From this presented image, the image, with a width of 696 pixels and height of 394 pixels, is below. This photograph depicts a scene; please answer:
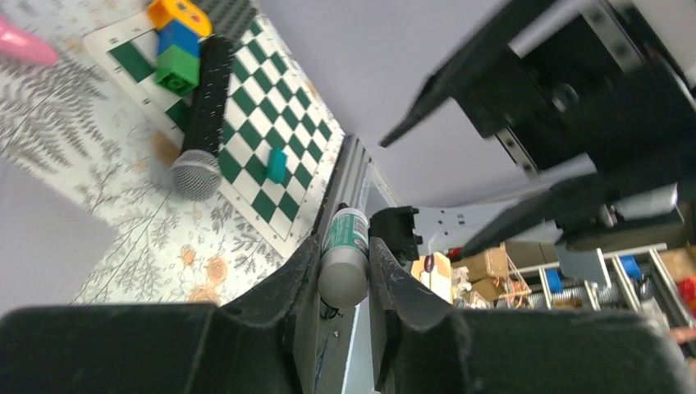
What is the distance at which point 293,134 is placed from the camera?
1.946ft

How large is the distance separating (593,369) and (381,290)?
6.1 cm

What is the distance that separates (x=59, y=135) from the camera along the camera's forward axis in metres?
0.293

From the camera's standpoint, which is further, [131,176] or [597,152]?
[131,176]

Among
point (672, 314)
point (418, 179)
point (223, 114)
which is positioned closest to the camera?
point (223, 114)

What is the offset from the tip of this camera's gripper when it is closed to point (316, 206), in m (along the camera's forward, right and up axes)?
(0.442, -0.053, 0.009)

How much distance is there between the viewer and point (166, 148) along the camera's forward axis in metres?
0.377

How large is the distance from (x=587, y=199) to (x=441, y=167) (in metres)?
0.660

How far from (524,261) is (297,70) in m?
4.172

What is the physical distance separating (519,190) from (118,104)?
77.9 cm

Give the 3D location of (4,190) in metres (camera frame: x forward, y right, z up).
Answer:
(0.253, -0.250, 0.007)

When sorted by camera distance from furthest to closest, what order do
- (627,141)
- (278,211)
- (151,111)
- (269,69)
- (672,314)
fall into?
(672,314)
(269,69)
(278,211)
(151,111)
(627,141)

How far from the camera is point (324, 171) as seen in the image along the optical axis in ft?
2.125

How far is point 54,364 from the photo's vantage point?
3.0 centimetres

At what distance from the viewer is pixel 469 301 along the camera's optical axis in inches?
119.05

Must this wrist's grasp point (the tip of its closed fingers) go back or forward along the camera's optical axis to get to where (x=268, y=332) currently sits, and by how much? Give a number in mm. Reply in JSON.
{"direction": "back", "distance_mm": 94}

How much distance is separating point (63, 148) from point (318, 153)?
39.7cm

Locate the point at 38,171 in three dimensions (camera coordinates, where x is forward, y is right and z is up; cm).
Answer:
(27.3, -24.4, 2.3)

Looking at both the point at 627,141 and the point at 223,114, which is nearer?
the point at 627,141

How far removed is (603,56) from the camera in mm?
182

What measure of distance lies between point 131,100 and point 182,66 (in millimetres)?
65

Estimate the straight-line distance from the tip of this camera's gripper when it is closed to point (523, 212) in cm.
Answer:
11.2

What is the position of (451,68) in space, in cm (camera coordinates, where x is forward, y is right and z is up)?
(19.5, 5.6, 7.3)

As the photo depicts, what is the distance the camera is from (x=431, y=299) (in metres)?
0.082

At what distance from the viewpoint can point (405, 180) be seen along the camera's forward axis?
87.8cm

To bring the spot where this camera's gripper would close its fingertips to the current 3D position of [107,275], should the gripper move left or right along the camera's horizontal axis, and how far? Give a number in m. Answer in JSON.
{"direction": "left", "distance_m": 0.202}

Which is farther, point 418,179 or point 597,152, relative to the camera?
point 418,179
